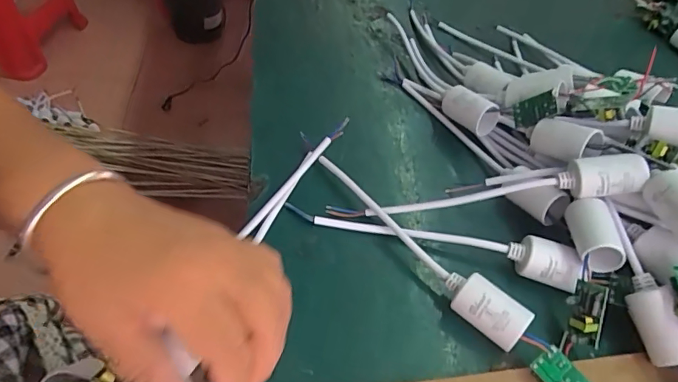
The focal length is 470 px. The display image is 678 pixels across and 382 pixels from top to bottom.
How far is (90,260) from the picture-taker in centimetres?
20.9

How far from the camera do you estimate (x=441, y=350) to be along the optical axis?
288 millimetres

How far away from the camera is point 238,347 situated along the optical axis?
0.21 metres

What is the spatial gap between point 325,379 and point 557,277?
0.16 metres

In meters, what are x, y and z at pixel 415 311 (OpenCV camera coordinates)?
(0.050, 0.078, 0.307)

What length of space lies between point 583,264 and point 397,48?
0.29 metres

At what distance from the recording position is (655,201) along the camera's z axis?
0.30m

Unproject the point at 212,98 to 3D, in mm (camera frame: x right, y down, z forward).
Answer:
(-427, -312, 1598)

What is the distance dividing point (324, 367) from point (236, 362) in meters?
0.08

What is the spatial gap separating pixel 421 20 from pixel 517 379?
38.8 cm

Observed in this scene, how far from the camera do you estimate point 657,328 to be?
0.28 metres

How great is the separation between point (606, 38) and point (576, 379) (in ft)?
1.69

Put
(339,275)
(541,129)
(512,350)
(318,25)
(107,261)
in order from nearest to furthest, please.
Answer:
1. (107,261)
2. (512,350)
3. (339,275)
4. (541,129)
5. (318,25)

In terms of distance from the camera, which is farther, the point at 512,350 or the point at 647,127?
the point at 647,127

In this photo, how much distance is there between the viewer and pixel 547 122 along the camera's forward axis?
0.36 m

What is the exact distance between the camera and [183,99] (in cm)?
162.3

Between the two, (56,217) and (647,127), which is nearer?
(56,217)

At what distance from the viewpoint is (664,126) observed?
0.33m

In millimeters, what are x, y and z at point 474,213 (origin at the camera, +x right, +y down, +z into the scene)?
(102, 17, 356)

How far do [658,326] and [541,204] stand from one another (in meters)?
0.10

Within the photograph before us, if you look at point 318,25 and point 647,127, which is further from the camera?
point 318,25

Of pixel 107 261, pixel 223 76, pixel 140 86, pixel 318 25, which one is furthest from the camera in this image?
pixel 140 86

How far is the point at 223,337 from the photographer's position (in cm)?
20.7
